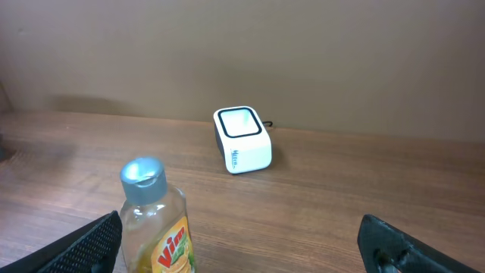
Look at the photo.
* **fingertips to the bottle at 155,220 along approach axis (cm):** 7.2
* **the bottle at 155,220 lateral position vs fingertips (cm):** left: 6.5
* **the scanner at 242,141 depth along approach from the gripper tips (cm):** 32.7
* **the scanner at 242,141 side-to-side offset relative to the gripper (cm):** right: 0.3
